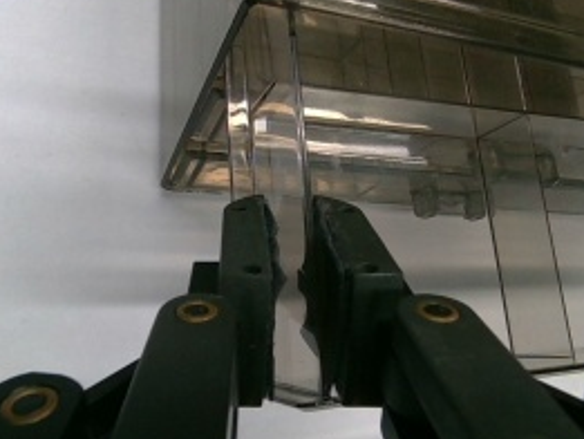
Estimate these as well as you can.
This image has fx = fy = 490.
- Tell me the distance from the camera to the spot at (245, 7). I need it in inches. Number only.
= 3.6
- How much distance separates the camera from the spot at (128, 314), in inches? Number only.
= 6.4
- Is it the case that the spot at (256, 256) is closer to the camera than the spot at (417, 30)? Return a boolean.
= True
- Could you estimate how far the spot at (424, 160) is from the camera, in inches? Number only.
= 6.9
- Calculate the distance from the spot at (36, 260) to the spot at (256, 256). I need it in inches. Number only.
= 4.2
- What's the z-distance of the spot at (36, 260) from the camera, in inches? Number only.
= 6.1
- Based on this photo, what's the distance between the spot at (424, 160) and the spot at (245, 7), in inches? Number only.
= 4.0
